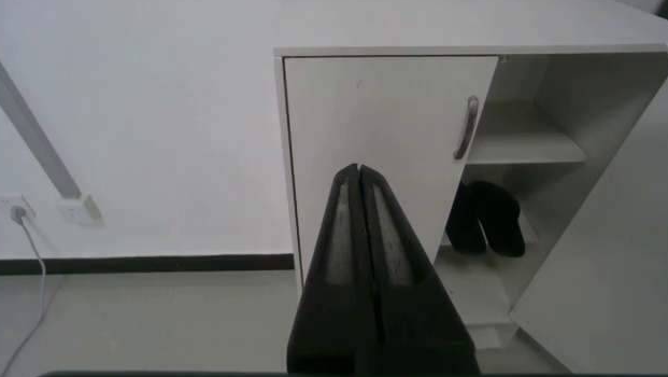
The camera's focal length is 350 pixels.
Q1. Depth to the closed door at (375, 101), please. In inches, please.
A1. 18.9 in.

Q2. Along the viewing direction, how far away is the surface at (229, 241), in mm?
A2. Roughly 1114 mm from the viewpoint.

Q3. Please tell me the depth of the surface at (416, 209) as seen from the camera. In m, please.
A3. Roughly 0.627 m.

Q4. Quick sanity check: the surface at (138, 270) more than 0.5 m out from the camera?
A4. yes

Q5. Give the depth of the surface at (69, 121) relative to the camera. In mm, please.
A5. Estimated at 818 mm.

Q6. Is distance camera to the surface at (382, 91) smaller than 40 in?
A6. yes

